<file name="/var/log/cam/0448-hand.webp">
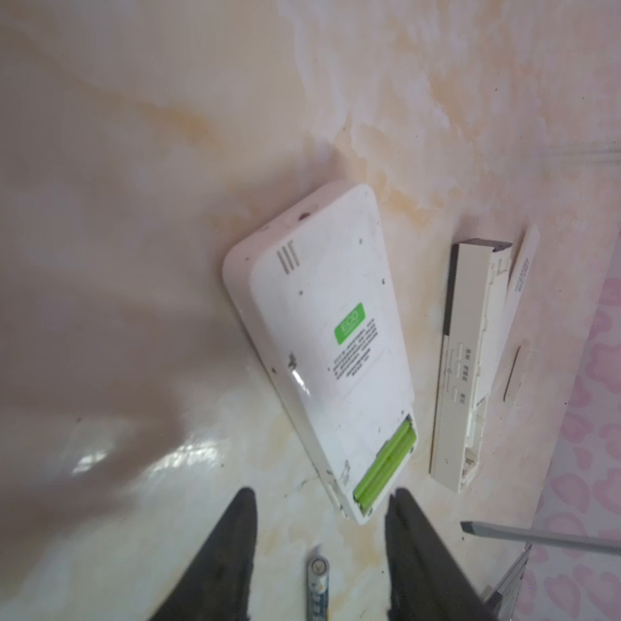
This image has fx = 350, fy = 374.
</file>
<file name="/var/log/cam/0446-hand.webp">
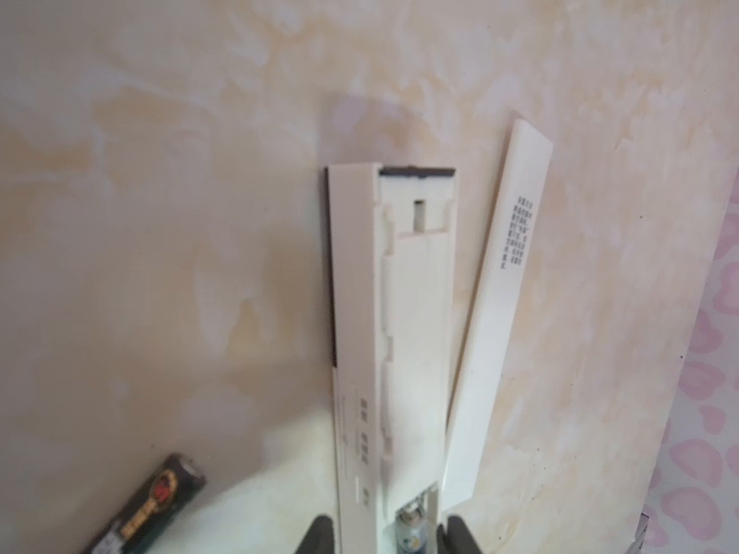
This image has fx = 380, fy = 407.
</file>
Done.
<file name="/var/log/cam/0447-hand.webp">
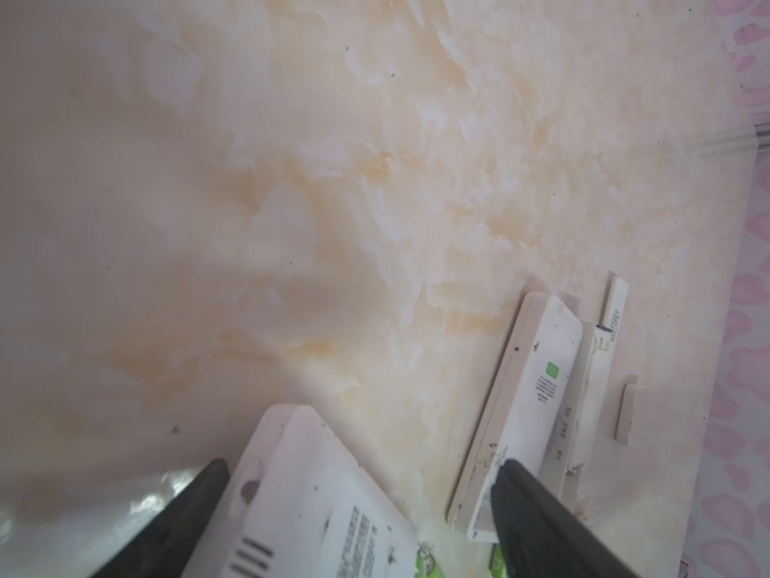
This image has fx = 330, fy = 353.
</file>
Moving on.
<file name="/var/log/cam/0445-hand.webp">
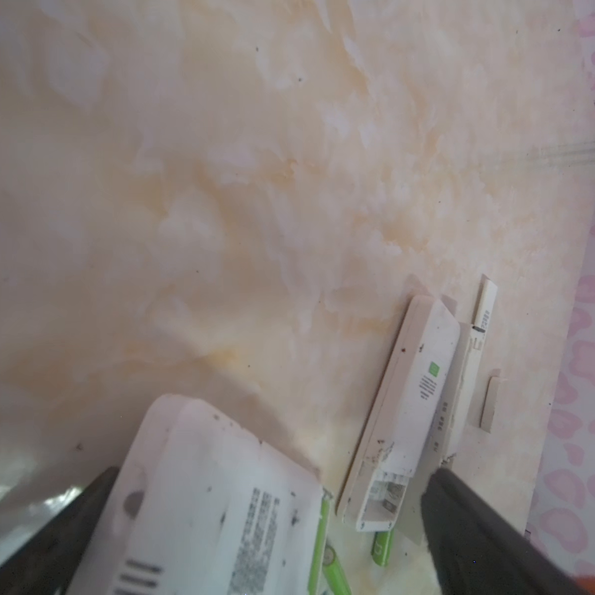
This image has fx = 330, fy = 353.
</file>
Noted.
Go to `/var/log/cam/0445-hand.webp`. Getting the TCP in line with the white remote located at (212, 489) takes 1.6 cm left and 0.5 cm up.
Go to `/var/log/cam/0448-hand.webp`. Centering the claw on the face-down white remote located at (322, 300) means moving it 0.1 cm right and 4.2 cm up.
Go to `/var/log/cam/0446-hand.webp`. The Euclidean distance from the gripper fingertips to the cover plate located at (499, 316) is 9.8 cm.
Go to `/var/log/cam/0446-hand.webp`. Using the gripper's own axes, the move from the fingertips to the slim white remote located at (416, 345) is 0.9 cm right, 3.7 cm up and 2.5 cm forward.
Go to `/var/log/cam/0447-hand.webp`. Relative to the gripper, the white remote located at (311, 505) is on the left.
